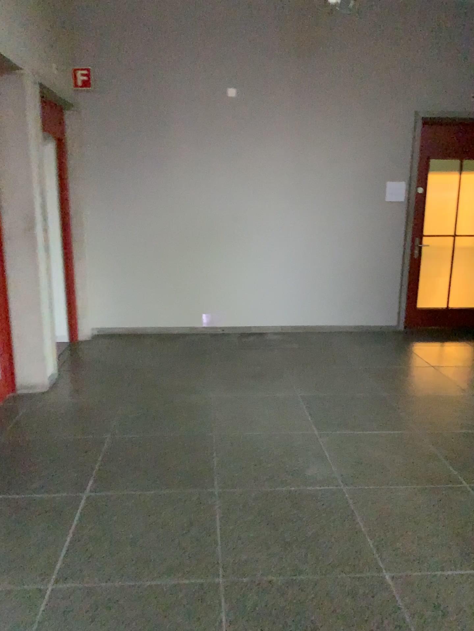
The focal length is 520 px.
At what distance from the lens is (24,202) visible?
3.89 m

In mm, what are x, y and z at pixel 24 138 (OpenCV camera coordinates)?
(-1545, -1249, 3822)

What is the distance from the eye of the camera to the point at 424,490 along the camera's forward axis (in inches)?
110

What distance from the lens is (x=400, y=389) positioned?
14.0 ft

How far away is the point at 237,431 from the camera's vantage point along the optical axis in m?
3.48

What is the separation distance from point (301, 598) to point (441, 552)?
71 cm

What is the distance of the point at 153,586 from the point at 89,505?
0.69 metres

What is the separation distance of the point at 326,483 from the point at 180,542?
35.5 inches

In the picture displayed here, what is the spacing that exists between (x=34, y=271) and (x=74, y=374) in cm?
99

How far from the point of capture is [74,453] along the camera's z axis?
3.15 m

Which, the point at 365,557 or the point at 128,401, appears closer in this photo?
the point at 365,557

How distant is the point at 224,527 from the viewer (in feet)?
8.07

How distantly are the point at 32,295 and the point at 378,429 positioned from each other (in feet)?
8.96

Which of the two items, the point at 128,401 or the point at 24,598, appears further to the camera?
the point at 128,401

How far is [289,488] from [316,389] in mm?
1514

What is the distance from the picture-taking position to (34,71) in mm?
4113

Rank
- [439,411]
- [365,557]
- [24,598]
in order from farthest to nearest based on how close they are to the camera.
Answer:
[439,411]
[365,557]
[24,598]

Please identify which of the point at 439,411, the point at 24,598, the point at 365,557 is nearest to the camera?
the point at 24,598

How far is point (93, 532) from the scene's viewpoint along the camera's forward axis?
2.42 m

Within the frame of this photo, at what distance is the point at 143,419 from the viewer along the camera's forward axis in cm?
365

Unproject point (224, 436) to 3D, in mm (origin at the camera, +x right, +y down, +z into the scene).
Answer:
(-74, 834, 3408)

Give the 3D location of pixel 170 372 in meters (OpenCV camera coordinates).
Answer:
(-0.58, 0.56, 4.61)

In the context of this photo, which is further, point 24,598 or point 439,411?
point 439,411
